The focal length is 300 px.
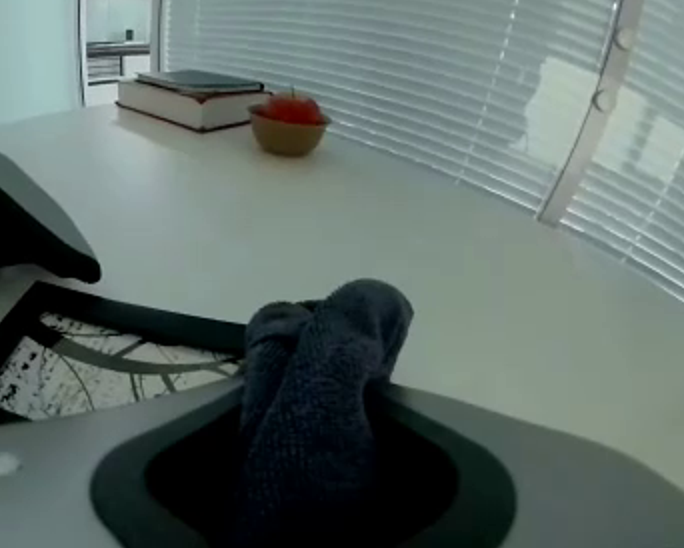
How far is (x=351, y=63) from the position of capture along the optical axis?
0.492m

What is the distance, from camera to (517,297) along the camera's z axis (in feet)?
0.798

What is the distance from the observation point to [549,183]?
0.431 m

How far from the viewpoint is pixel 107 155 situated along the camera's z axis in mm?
280

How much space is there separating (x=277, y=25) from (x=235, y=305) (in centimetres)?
65.5

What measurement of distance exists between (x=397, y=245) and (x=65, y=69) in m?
1.918

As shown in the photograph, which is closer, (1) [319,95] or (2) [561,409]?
(2) [561,409]

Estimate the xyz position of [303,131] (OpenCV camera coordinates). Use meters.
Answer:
(-0.046, -0.175, 0.342)

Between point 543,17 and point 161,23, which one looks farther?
point 161,23

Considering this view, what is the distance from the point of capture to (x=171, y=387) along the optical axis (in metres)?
0.115

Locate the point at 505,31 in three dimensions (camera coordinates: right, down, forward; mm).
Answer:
(264, -365, 353)

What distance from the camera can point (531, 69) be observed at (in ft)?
1.196

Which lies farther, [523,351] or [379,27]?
[379,27]

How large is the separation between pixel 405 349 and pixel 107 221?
0.236 meters

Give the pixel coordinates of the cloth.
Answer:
(319, 371)

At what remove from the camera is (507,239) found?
1.089 feet

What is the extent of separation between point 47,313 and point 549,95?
61.2cm

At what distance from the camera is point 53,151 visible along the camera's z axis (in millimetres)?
264
